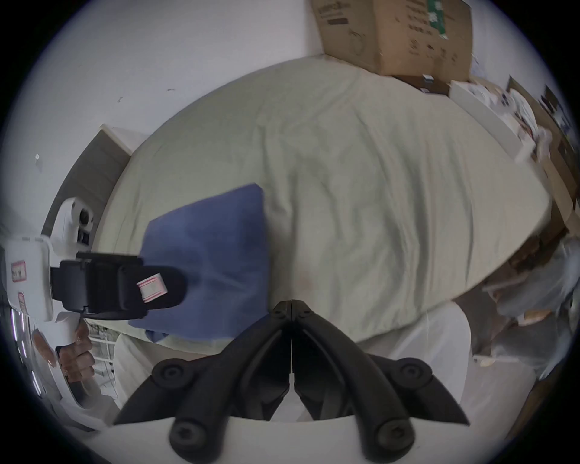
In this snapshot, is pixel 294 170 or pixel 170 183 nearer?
pixel 294 170

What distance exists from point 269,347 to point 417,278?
0.16m

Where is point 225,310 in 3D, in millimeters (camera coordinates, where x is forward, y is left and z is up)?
(177, 75, -91)

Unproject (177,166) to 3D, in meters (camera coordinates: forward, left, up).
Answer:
(0.370, 0.298, 0.174)

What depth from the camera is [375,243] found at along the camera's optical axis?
172 mm

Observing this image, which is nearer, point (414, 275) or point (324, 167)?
point (414, 275)

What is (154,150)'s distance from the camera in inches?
21.34

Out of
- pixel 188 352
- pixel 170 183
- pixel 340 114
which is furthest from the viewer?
pixel 170 183

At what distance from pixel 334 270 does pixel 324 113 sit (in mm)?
308

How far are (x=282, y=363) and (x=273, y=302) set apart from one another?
0.341 feet

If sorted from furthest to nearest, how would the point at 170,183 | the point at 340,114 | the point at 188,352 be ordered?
1. the point at 170,183
2. the point at 340,114
3. the point at 188,352

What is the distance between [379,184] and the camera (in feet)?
0.65

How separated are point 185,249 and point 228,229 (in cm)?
7.4

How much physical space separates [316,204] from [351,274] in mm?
94

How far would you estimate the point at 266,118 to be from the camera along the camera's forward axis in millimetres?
335

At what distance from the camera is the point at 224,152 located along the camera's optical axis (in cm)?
31.8

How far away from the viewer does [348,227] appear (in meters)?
0.19

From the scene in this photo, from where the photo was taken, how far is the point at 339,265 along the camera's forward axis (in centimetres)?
17.4

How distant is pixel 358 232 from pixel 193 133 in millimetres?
568

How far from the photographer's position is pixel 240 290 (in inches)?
7.35

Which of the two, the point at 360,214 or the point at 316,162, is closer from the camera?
the point at 360,214

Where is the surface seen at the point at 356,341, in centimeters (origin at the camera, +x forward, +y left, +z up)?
(14.3, -6.7, -11.0)

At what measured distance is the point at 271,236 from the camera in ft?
0.69
